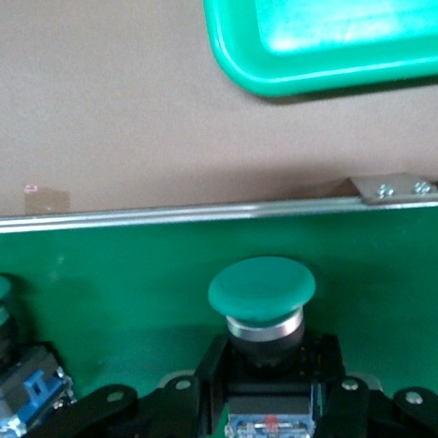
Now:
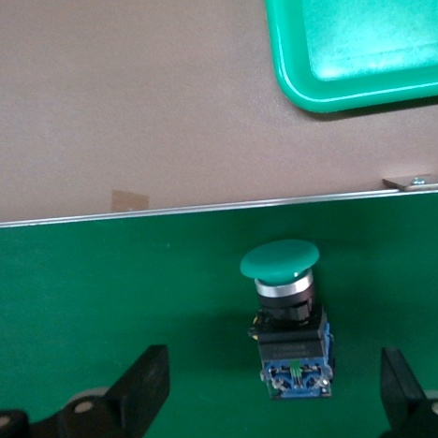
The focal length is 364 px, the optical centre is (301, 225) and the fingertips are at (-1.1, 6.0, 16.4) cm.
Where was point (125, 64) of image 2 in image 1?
[26, 24]
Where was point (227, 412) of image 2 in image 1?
out of view
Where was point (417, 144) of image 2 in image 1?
[392, 136]
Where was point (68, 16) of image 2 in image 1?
out of view
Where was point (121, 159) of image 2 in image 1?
[31, 147]
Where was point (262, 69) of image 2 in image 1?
[200, 37]
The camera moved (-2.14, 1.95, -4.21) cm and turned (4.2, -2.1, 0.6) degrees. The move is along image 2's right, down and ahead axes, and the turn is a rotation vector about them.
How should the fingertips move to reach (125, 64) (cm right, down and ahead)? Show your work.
In image 1: (26, 24)
Lens distortion: small
Without the rotation = (26, 24) rotated by (-4.2, 2.1, -0.6) degrees = (54, 65)
Parallax in x = 54 - 125 = -71 px
Pixels from centre = 54 - 301 = -247 px
Depth = (focal length × move right - pixels from centre × move ahead) / parallax = (364 × (-2.14) - (-247) × (-4.21)) / (-71) = (-778.96 - 1039.87) / (-71) = -1818.83 / (-71) = 25.6 cm
Right of the camera ≈ -12.5 cm
Down from the camera ≈ -11.5 cm
From the fingertips = (right, down, depth) - fingertips = (-12.5, -11.5, 25.6) - (-1.1, 6.0, 16.4) = (-11.4, -17.5, 9.2) cm
If I closed now, would that point be between the fingertips? no
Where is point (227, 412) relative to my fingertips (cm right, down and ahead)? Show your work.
In image 1: out of view, so can't triangulate
Estimated depth ≈ 21.7 cm
Right of the camera ≈ -4.5 cm
Down from the camera ≈ 11.3 cm
From the fingertips = (right, down, depth) - fingertips = (-4.5, 11.3, 21.7) - (-1.1, 6.0, 16.4) = (-3.4, 5.3, 5.3) cm
If I closed now, would that point be between the fingertips? no
